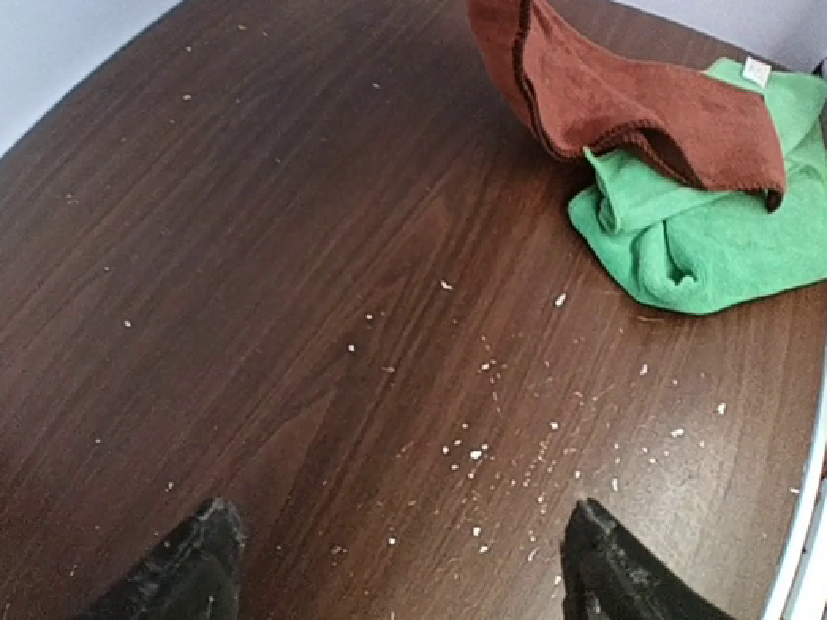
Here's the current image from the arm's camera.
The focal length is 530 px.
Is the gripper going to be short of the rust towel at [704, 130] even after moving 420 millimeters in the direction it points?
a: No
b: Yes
a
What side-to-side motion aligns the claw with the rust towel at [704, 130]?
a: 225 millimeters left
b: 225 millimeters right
b
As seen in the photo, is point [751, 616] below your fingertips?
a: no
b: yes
b
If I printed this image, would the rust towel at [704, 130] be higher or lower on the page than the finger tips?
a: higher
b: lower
a
